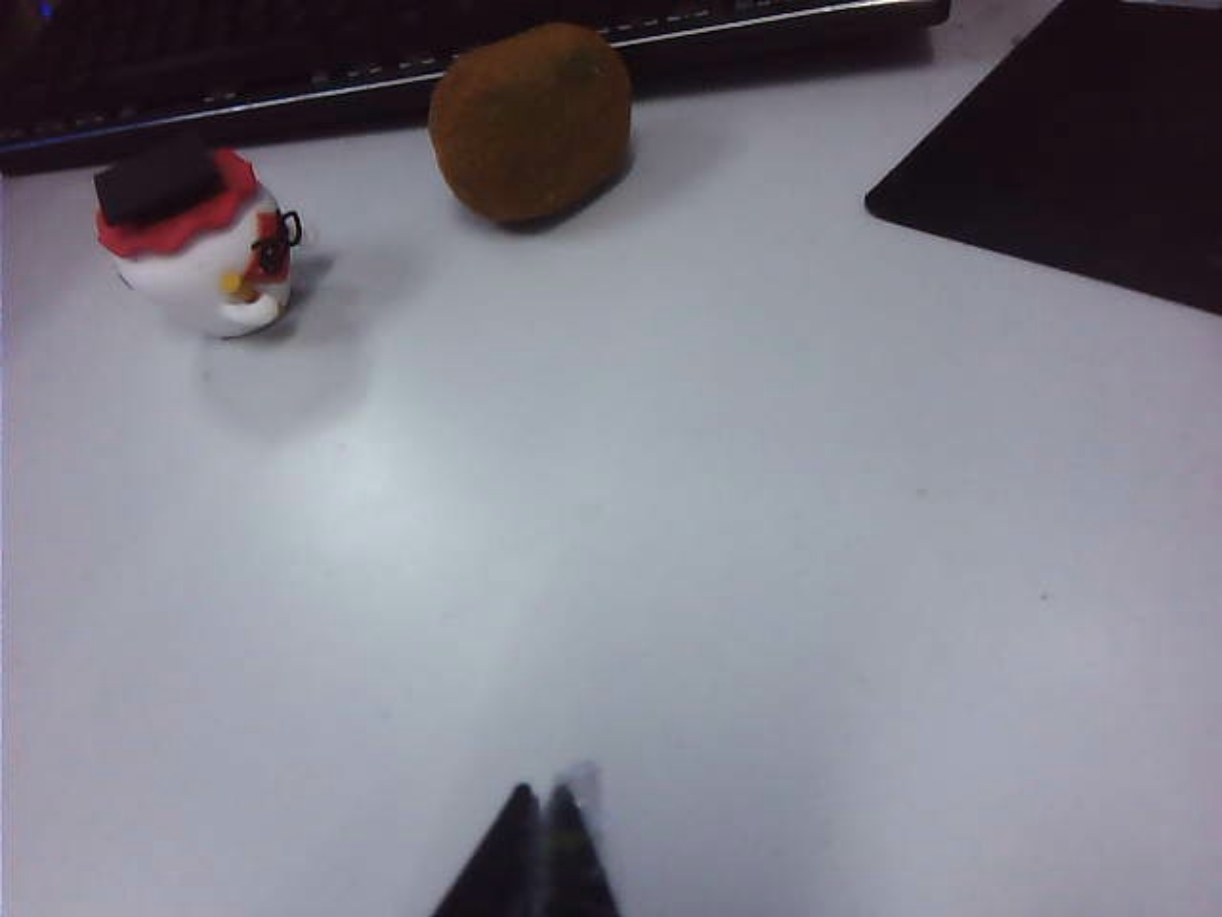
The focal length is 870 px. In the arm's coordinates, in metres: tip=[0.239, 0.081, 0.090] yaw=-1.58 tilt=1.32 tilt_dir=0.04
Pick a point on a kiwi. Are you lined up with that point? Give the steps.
Kiwi: at (531, 109)
Spot straight below the gripper: below the image
Gap right in the image ≈ -0.029 m
Gap up in the image ≈ 0.230 m
Image right, in the arm's axes = (cos(yaw), sin(yaw)) = (cos(-1.58), sin(-1.58)) = (-0.009, -1.000)
Image up, in the arm's axes = (-sin(yaw), cos(yaw)) = (1.000, -0.009)
Move = gap right · image right + gap up · image up = -0.029 · (-0.009, -1.000) + 0.230 · (1.000, -0.009) = (0.230, 0.027) m
Goal = tip + move = (0.239, 0.081) + (0.230, 0.027) = (0.469, 0.108) m
Distance to move = √(0.230² + 0.027²) = 0.232 m
Lined up (within 0.02 m)? 0.232 ≥ 0.02, so no
